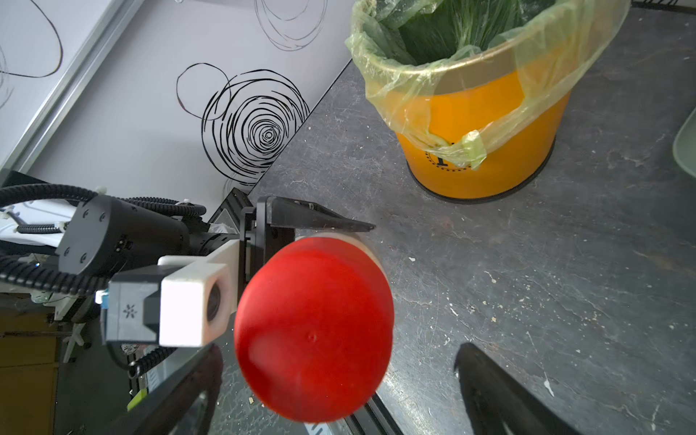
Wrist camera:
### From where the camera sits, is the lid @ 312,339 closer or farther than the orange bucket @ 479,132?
Closer

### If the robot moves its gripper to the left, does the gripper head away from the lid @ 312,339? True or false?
False

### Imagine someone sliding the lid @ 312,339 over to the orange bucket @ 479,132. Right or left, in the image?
Right

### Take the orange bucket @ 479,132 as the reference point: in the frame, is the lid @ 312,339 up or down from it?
Down

